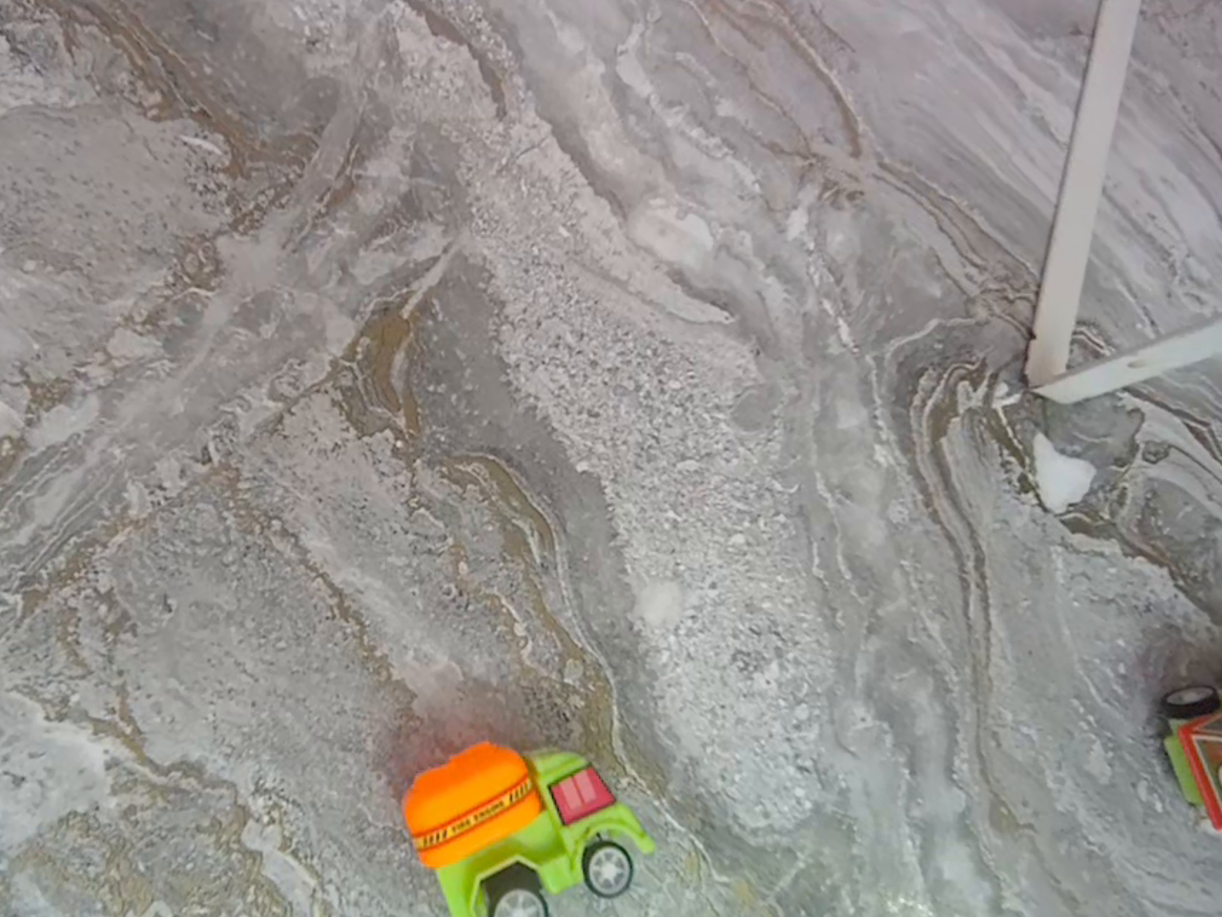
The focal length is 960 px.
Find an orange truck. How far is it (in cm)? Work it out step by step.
Position in the image: (525, 827)
Endpoints: (439, 880), (608, 788)
Apparent size = √((608 - 439)² + (880 - 788)²) = 192 px
Actual size ≈ 4.2 cm
Distance from the camera = focal length · actual size / apparent size = 960 · 4.2 / 192 = 21.0 cm
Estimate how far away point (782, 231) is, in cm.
26.6
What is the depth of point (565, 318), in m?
0.251
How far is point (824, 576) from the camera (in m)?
0.258
